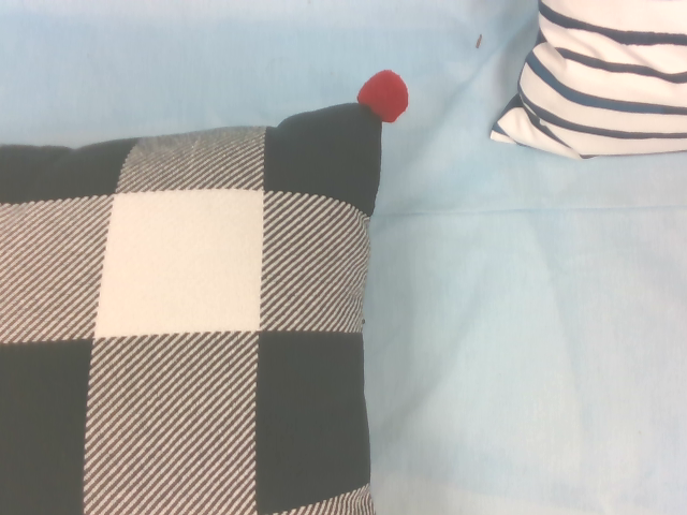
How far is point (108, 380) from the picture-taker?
217mm

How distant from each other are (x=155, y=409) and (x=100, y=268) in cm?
5.3

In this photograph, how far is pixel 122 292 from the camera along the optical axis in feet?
0.739

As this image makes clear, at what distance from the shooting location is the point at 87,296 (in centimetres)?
22.5

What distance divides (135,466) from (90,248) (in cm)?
7.6

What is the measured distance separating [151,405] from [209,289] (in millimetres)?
42

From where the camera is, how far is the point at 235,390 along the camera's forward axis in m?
0.217

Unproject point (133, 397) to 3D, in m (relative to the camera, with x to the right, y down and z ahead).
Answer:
(-0.069, 0.048, 0.216)

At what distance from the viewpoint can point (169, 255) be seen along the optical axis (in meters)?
0.229

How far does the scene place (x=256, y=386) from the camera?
0.218 metres

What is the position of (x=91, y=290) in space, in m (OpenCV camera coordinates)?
(-0.087, 0.013, 0.226)

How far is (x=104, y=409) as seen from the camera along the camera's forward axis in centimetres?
21.6

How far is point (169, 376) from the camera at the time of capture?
0.217m

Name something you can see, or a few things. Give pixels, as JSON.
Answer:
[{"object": "larger blue-and-white striped pillow", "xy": [607, 75]}]

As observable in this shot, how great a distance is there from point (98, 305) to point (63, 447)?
4.8 cm
